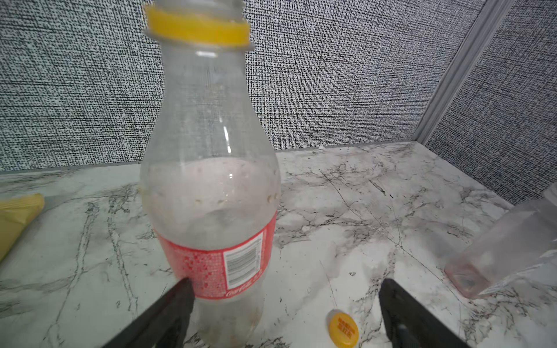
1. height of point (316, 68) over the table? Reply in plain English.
Its height is 15.0 cm.
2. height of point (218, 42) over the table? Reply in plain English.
It's 22.5 cm up.
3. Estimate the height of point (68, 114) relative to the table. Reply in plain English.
It's 5.9 cm up.
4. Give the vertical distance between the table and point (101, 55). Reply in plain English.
Its height is 14.2 cm.
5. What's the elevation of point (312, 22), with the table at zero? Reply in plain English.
Its height is 22.2 cm.
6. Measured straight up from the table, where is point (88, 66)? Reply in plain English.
It's 12.7 cm up.
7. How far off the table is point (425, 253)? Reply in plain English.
Its height is 0.0 cm.
